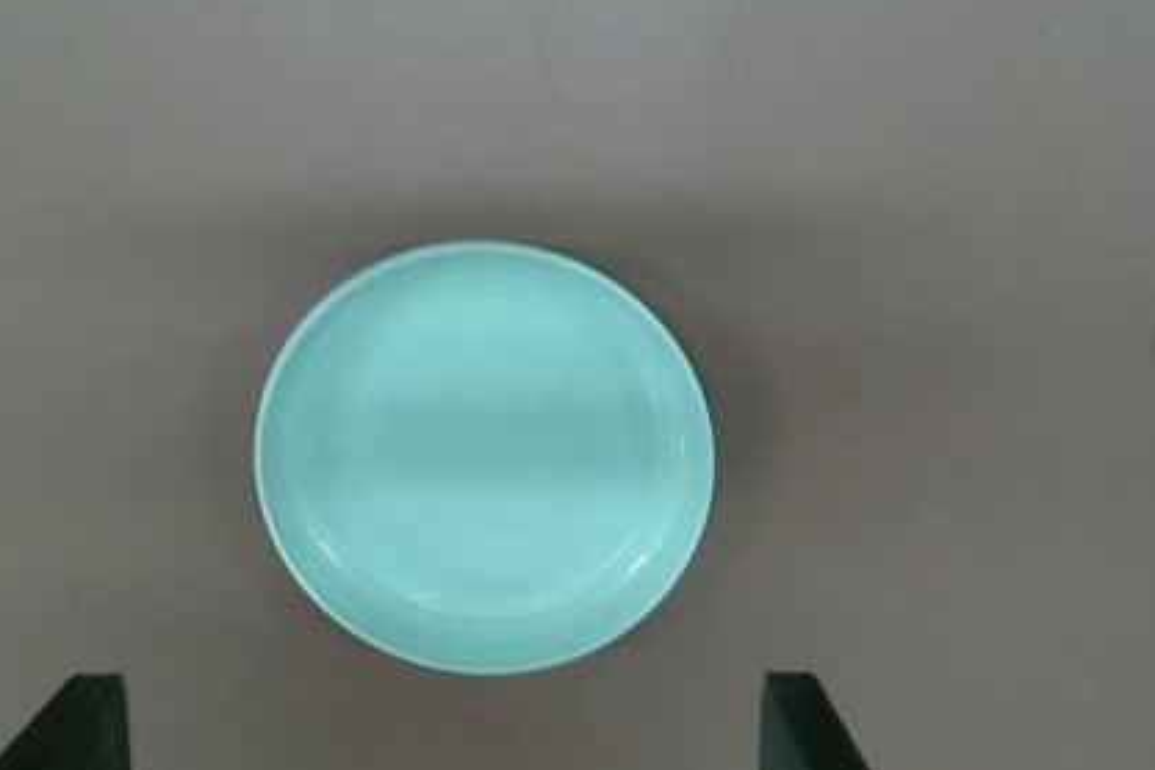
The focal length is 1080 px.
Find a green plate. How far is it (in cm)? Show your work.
Position in the image: (486, 452)
Opposite edges: (256, 457), (713, 457)
Span in the image = 713 - 256 = 457 px
True span: about 19.7 cm
Distance from the camera = focal length * true span / span in the image = 1080 * 19.7 / 457 = 46.6 cm
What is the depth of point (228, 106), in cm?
45.4
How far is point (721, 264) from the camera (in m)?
0.465
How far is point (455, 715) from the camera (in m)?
0.517
